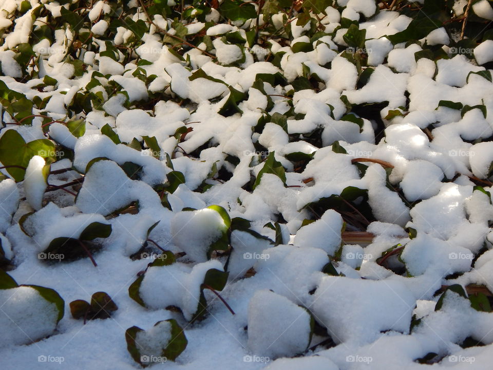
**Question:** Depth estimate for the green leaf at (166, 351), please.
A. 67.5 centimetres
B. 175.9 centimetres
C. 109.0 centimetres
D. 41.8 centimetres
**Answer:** A

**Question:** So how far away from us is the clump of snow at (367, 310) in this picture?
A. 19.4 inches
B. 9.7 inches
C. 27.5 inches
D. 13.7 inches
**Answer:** C

